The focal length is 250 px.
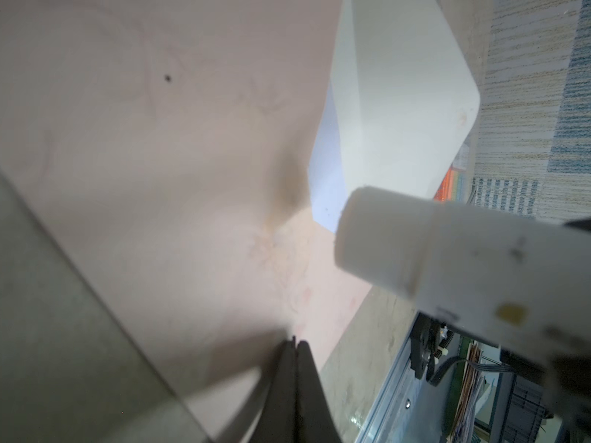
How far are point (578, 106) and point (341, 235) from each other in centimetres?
57.7

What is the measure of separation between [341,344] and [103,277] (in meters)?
0.123

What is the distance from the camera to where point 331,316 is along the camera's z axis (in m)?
0.118

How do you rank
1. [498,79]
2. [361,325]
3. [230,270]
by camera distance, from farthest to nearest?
[498,79] > [361,325] > [230,270]

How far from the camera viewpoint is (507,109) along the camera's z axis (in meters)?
0.446

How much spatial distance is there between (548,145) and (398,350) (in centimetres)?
46.6

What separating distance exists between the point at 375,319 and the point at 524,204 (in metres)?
0.514

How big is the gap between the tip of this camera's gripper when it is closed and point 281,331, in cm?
1.1

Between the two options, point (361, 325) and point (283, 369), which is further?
point (361, 325)

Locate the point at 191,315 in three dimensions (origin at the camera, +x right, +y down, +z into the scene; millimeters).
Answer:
(-27, 23, 65)

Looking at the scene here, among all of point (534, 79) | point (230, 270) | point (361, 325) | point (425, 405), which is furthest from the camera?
point (534, 79)

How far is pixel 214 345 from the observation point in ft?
0.238

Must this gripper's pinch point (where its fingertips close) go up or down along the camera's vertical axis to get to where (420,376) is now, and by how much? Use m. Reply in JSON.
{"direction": "down", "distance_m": 0.115}

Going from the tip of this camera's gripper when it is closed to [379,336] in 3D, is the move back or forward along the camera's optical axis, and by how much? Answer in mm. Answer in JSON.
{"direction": "forward", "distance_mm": 89}

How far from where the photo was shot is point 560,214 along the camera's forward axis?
45.8 cm

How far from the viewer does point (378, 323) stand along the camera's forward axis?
0.180m

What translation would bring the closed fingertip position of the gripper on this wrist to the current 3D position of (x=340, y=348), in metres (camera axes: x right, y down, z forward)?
(0.025, 0.017, 0.044)

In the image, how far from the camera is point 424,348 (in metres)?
0.274

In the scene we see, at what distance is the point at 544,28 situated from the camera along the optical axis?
1.255 feet

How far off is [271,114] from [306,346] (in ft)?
0.241

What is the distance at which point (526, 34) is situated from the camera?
1.301 feet

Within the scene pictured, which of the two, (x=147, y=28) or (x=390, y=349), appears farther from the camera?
(x=390, y=349)

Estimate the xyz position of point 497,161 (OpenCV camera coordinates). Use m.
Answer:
(0.399, -0.111, 0.486)

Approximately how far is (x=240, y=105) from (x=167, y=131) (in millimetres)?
19

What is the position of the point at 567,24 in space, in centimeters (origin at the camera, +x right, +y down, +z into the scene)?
(41.2, -27.8, 36.7)

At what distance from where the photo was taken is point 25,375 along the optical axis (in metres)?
0.044

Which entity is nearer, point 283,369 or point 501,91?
point 283,369
